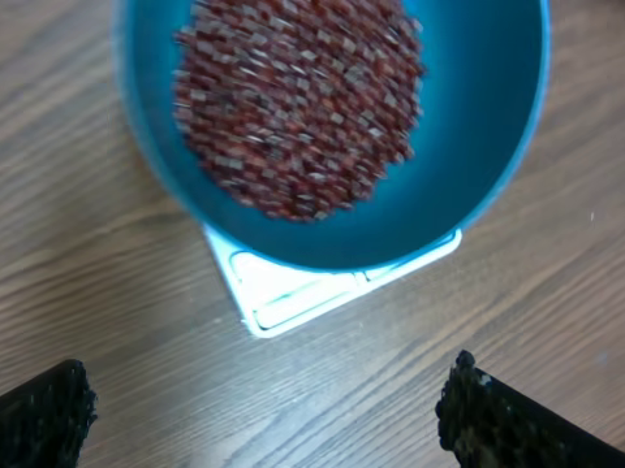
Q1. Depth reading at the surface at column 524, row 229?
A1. 32.2 centimetres

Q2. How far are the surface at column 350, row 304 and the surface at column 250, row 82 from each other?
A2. 16.2 centimetres

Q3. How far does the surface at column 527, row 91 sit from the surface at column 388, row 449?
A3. 26.1 centimetres

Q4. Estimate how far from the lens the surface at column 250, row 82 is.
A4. 19.5 centimetres

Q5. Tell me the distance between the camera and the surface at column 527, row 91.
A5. 18.5 centimetres

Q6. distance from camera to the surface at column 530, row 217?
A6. 32.2 centimetres

